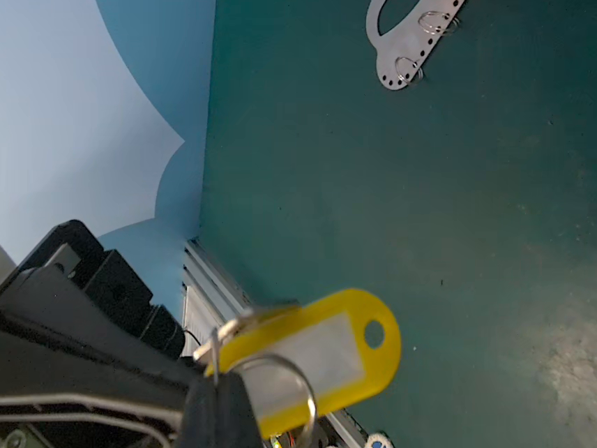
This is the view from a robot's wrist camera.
**Where along the depth axis is the spot at pixel 121,206, counting from the camera?**
718 millimeters

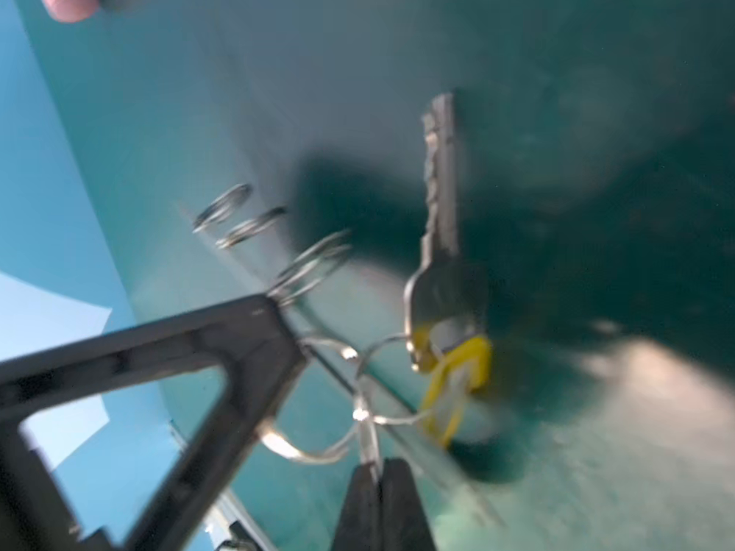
**Where along the depth axis is the spot at pixel 487,131, counting from the camera?**
97 millimeters

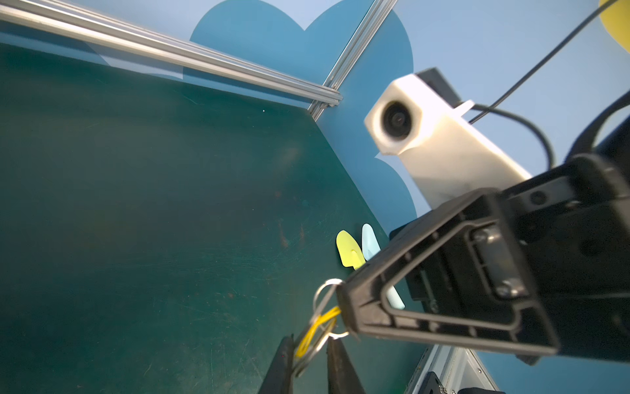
**Where along the depth axis is the spot at pixel 253,339, counting from the camera?**
298 millimeters

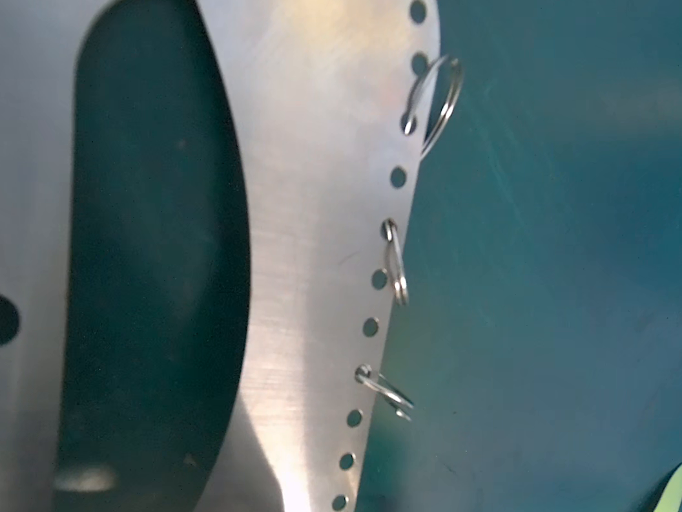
**Where along the depth axis is the spot at pixel 562,389, counting from the camera?**
198 millimeters

